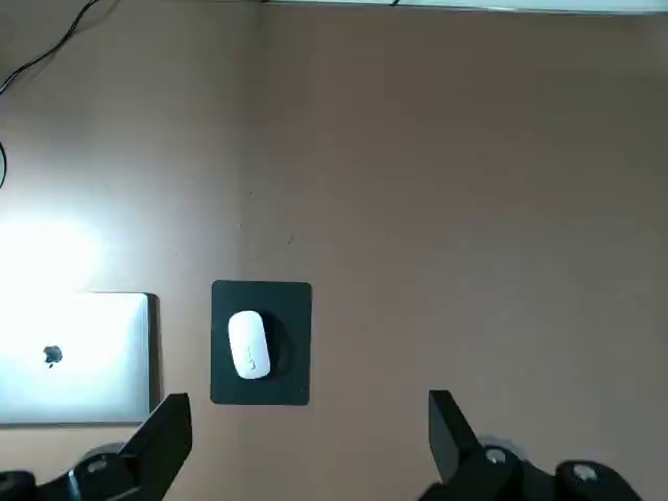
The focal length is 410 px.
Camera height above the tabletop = 0.66 m
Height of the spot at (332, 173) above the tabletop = 0.00 m
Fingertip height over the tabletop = 0.51 m
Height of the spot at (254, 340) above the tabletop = 0.03 m
